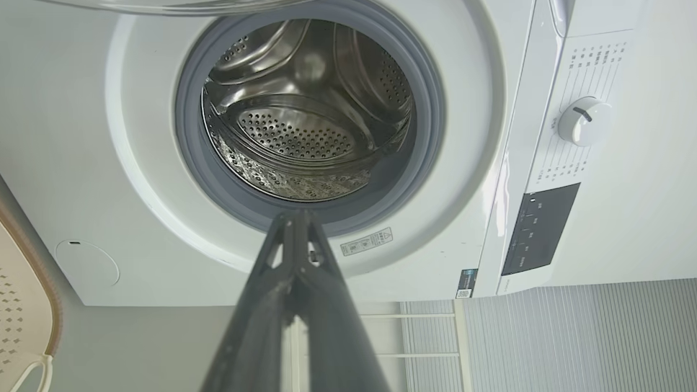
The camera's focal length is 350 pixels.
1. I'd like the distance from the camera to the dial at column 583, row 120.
0.443 m
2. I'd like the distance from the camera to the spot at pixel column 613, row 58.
0.424 m
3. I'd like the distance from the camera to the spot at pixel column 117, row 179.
0.461 m
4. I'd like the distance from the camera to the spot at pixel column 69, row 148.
0.431 m
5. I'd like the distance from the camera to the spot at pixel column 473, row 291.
0.598 m
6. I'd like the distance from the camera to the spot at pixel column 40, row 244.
0.546 m
